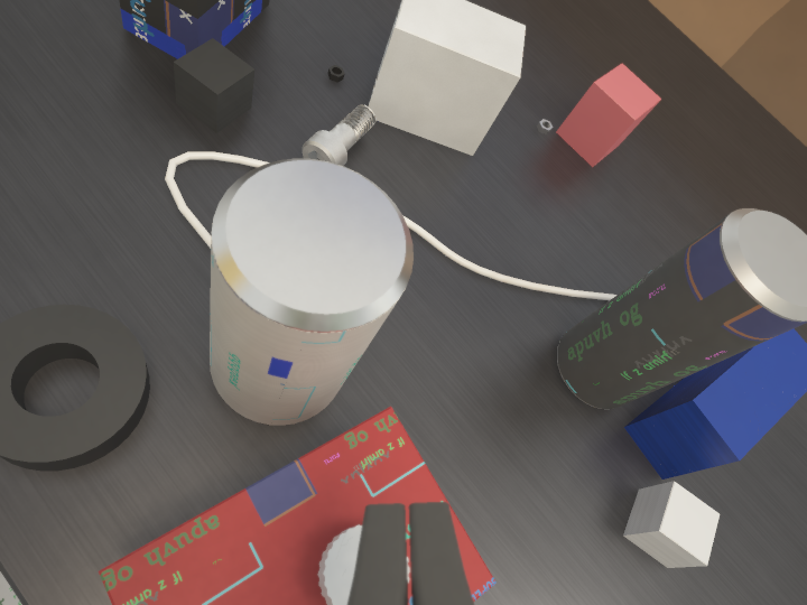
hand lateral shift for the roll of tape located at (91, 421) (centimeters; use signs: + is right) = -13
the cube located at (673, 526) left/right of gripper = right
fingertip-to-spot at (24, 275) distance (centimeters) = 23
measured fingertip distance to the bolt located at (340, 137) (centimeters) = 26
